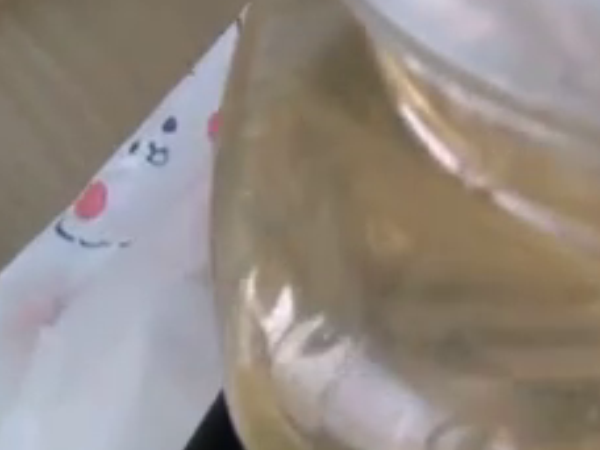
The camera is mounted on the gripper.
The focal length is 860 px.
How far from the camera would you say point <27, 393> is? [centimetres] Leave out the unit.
28.3
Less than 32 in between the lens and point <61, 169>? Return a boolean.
true
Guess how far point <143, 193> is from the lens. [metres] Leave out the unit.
0.262
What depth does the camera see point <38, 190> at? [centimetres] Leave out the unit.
54.8
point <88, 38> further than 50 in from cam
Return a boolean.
false
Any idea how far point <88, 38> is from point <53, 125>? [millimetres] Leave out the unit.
71
